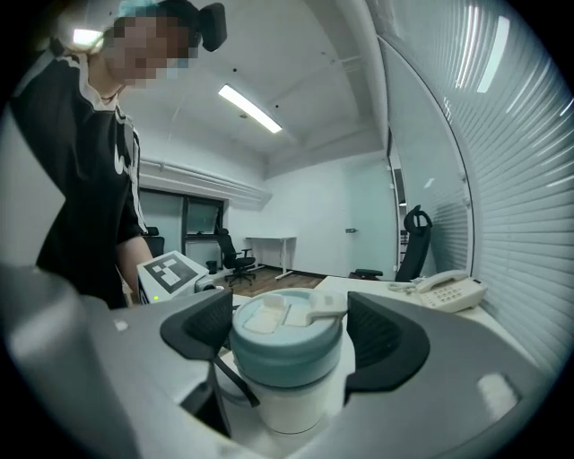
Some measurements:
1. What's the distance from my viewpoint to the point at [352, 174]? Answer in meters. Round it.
2.33 meters.
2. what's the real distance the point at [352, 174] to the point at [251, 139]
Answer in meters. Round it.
2.51 meters.
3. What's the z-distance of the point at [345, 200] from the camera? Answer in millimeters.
2401 millimeters.
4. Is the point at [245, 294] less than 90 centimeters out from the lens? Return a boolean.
False
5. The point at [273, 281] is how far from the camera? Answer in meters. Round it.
2.61 meters.
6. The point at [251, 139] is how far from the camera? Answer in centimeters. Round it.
296 centimeters.
